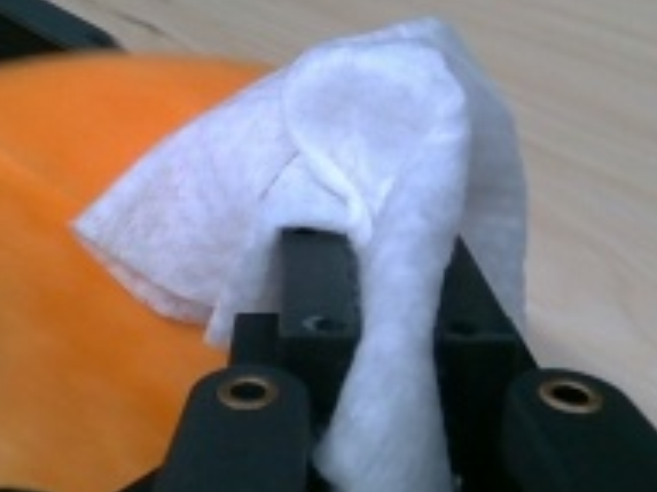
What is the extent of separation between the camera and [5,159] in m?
0.119

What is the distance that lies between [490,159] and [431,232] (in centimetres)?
1.8

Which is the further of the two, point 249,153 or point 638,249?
point 638,249

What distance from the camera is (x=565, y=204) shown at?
0.248 m

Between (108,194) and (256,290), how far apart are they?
0.097 feet

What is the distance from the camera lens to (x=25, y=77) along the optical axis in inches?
5.52

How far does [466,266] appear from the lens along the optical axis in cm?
9.1

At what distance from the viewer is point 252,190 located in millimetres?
96

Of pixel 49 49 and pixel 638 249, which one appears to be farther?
pixel 638 249

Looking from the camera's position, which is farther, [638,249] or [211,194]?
[638,249]

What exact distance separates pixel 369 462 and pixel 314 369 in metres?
0.011

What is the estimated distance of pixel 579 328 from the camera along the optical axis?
0.701 ft

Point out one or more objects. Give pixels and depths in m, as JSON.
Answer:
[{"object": "plush", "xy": [25, 270], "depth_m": 0.112}, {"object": "wipe", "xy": [369, 149], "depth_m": 0.091}]

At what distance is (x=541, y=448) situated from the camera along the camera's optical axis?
0.063 meters

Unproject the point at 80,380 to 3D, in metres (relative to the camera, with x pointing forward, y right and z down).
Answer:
(0.107, -0.036, 0.019)

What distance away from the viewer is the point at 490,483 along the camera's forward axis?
0.076 metres

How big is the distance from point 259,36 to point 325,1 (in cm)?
4.0

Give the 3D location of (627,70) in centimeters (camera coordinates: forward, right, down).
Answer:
(29.2, 11.5, -6.8)
